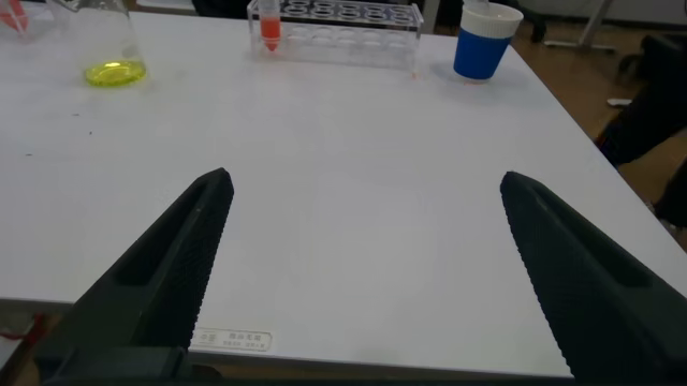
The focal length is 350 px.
Pick the nearer of the spot at pixel <363, 226> and the spot at pixel <23, 26>.
=> The spot at pixel <363, 226>.
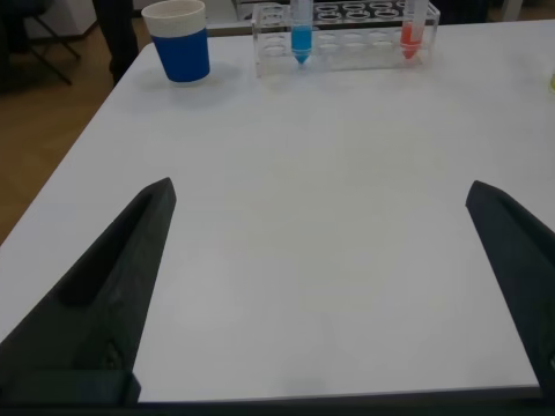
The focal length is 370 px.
Pick the nearer of the spot at pixel <357, 257> and the spot at pixel <312, 349>.
=> The spot at pixel <312, 349>.
